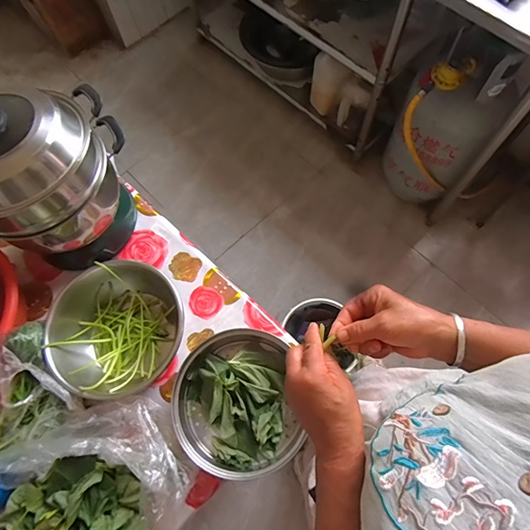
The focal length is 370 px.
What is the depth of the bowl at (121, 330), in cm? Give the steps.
Edge pixels: (113, 259), (113, 399)
Actual size ≈ 30.6 cm
Apparent size = 399 − 259 = 140 px
Depth = focal length × actual size ÷ apparent size = 370 × 30.6 ÷ 140 = 80.9 cm
